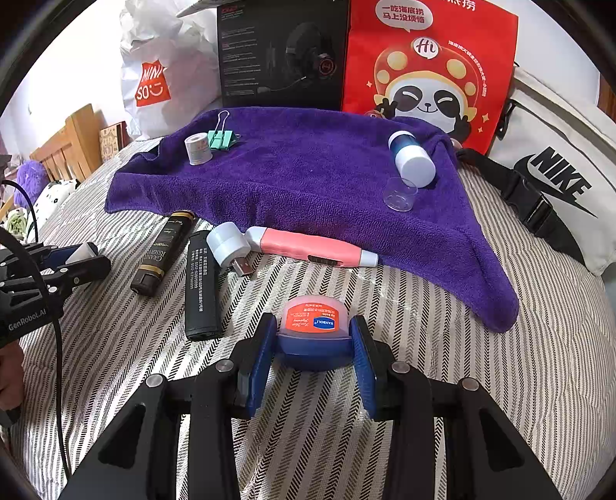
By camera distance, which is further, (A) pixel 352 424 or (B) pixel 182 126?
(B) pixel 182 126

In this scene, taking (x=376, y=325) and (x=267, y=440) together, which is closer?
(x=267, y=440)

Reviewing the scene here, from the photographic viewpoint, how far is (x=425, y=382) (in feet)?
0.206

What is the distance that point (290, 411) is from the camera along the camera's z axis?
93 mm

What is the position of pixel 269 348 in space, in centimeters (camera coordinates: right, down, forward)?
(-1.6, 4.1, 9.2)

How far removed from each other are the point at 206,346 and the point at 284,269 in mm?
68

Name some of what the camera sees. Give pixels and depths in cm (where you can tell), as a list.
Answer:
- white Nike bag [556, 169]
- orange lid [313, 331]: 10.3 cm
- black bar [202, 281]: 13.1 cm
- brown tube [163, 254]: 14.7 cm
- white USB plug [229, 246]: 13.4 cm
- clear cap [401, 194]

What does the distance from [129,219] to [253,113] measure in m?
0.223

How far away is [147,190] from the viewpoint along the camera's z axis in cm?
17.7

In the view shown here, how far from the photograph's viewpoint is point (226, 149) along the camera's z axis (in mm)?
263

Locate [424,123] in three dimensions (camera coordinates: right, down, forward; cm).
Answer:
(14.5, -16.2, 24.3)

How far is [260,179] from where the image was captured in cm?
21.5

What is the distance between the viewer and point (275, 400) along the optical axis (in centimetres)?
9.7

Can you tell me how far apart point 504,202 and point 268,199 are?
0.941 feet

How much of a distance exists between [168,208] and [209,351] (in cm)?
13.4

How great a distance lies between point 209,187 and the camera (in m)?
0.153

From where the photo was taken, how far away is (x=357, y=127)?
273 mm

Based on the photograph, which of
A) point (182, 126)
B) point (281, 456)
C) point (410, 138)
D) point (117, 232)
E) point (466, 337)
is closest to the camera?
point (281, 456)
